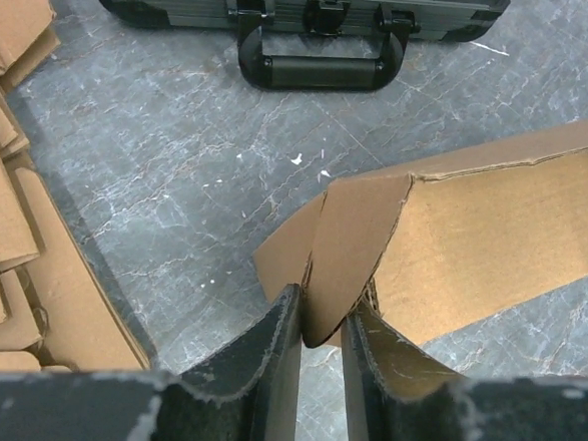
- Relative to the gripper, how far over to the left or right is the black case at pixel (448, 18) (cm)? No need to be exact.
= right 11
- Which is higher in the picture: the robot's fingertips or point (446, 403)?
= the robot's fingertips
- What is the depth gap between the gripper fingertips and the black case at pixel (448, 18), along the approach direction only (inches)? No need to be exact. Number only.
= 12
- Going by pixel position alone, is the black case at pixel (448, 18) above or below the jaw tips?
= above
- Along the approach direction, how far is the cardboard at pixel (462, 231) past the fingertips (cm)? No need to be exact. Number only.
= 2
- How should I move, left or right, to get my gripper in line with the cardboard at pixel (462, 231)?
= right
